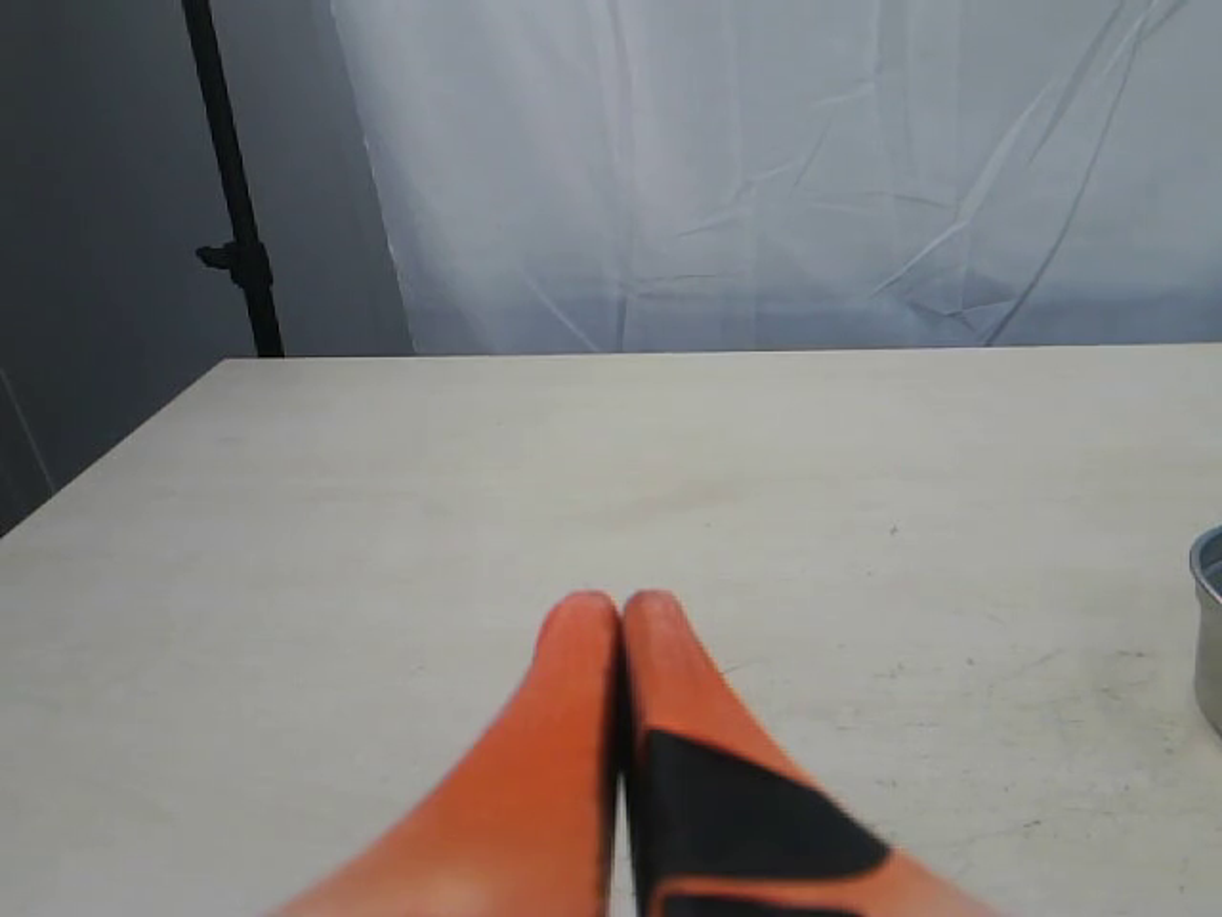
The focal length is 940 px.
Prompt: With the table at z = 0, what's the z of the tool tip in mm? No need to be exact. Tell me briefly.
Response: The drop is 201 millimeters.

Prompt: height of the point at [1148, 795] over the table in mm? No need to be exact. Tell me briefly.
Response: It's 0 millimeters up.

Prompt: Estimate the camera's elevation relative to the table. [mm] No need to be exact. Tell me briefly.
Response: It's 283 millimeters up.

